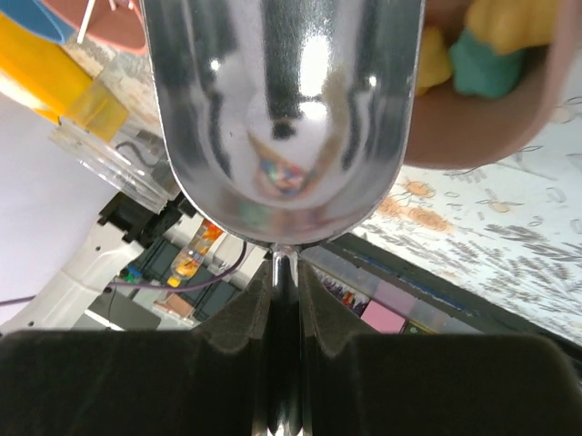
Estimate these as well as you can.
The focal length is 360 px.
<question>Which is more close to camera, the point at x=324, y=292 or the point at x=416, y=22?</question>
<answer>The point at x=416, y=22.</answer>
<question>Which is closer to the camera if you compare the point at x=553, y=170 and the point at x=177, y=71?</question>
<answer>The point at x=177, y=71.</answer>
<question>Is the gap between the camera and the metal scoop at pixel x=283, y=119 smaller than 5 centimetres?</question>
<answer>No.</answer>
